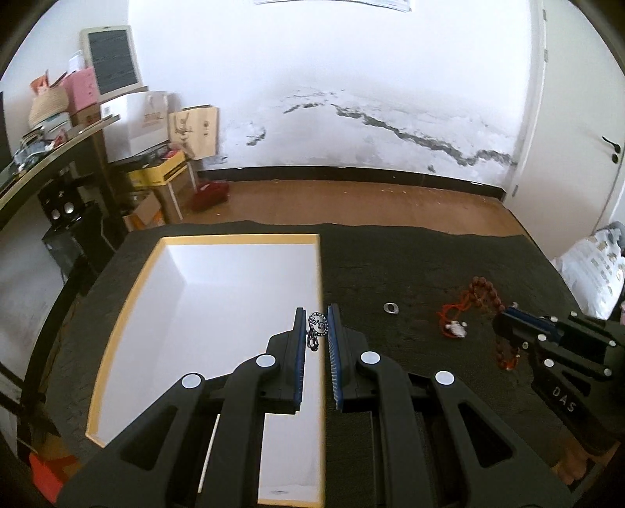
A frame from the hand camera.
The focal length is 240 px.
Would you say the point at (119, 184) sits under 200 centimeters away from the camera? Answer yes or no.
yes

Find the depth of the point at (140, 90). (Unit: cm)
The point at (140, 90) sits about 102.1 centimeters away.

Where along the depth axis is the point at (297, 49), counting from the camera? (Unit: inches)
The point at (297, 49) sits about 40.0 inches away.

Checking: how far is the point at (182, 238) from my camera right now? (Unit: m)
Approximately 0.319 meters.

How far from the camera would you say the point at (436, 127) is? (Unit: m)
Roughly 1.294 meters from the viewpoint.

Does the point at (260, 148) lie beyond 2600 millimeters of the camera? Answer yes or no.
no

